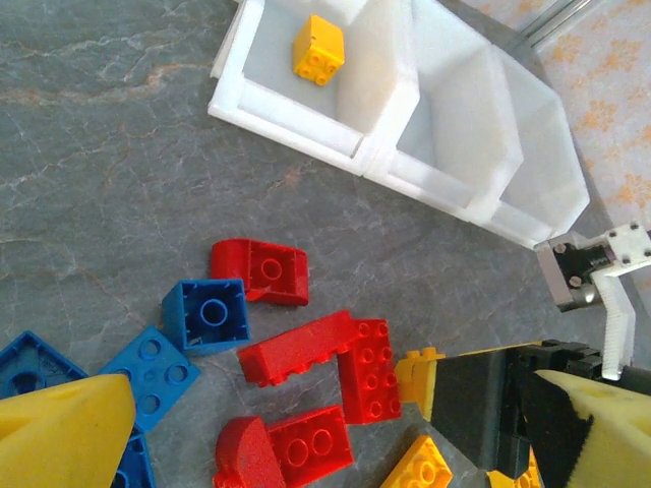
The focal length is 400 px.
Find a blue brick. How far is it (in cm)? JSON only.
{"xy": [33, 366], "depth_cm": 16.5}
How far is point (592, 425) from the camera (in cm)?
6.8
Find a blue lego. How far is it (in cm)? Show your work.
Location: (161, 373)
Opposite edges: (120, 353), (173, 403)
Apparent size = sqrt((173 - 120)**2 + (403 - 353)**2) = 73 px
True size ~ 3.1 cm
Distance = focal length * true size / apparent size = 400 * 3.1 / 73 = 17.0 cm
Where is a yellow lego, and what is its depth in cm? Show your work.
Location: (319, 41)
Opposite edges: (304, 77), (333, 26)
Apparent size = sqrt((333 - 304)**2 + (77 - 26)**2) = 59 px
True size ~ 4.9 cm
Distance = focal length * true size / apparent size = 400 * 4.9 / 59 = 33.2 cm
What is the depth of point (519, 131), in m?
0.465
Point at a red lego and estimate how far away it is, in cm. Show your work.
Location: (272, 269)
Opposite edges: (212, 264), (307, 277)
Apparent size = sqrt((307 - 212)**2 + (277 - 264)**2) = 96 px
True size ~ 5.9 cm
Distance = focal length * true size / apparent size = 400 * 5.9 / 96 = 24.6 cm
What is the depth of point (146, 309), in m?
0.213
